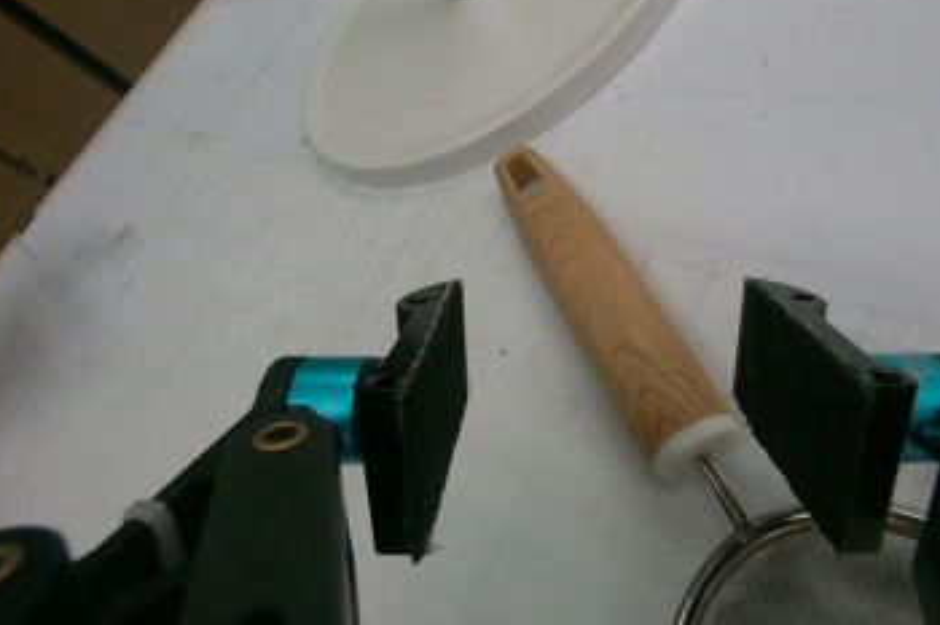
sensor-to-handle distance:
5 inches.
